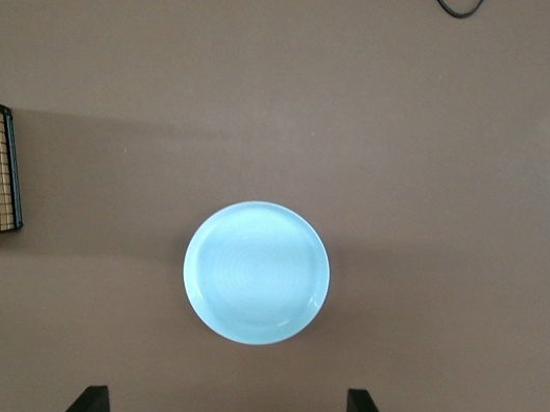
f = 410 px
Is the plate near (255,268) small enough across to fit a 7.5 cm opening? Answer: no
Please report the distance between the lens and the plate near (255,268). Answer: Around 52.8 cm.
